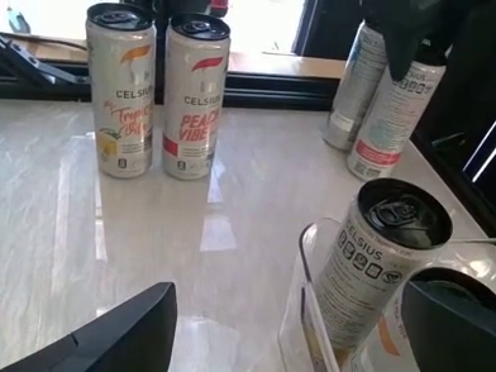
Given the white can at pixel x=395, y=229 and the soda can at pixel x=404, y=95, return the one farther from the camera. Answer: The soda can
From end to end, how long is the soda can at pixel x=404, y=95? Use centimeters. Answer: 15.9 centimeters
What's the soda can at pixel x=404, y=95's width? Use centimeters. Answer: 5.5 centimeters
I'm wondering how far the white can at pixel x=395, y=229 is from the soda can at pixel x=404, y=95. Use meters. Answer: 0.266 meters
